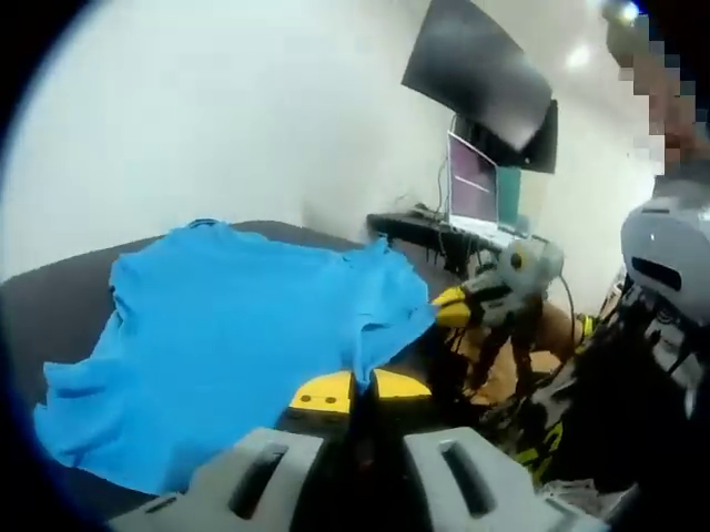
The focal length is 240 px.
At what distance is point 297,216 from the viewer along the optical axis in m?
0.940

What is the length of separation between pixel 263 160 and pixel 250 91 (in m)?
0.260

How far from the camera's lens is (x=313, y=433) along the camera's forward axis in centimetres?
6.3

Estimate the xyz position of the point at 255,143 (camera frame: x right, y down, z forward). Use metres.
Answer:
(-0.351, -0.414, 0.655)

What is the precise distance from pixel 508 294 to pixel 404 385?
0.255 metres

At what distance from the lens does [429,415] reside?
6.9cm

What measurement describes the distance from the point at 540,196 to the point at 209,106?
8.090 ft

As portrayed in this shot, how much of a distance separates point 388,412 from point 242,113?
82.5 cm

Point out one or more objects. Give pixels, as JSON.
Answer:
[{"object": "dark table", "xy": [50, 299]}]

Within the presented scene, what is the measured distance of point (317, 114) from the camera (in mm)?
805

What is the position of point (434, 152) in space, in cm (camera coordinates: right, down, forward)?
(64.0, -99.2, 179.4)

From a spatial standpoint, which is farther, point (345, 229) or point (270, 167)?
point (345, 229)

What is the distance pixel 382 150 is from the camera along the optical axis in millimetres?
1231

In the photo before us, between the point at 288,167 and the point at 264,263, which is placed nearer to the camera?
the point at 264,263

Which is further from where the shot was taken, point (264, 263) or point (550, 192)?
point (550, 192)

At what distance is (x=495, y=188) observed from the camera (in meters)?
0.714

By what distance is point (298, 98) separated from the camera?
0.701 meters

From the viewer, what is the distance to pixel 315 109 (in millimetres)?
782
